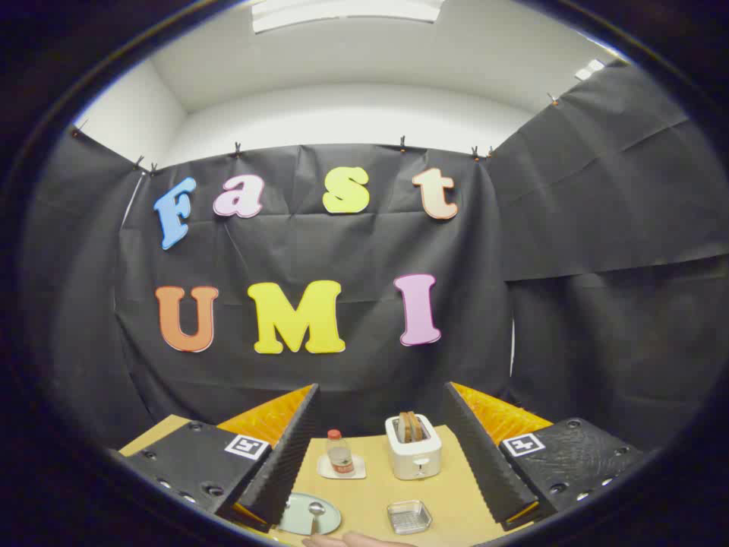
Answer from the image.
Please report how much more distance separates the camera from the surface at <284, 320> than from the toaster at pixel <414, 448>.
42.6 cm.
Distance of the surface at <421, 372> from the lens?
83.6 cm.
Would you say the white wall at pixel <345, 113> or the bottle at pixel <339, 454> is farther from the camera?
The white wall.
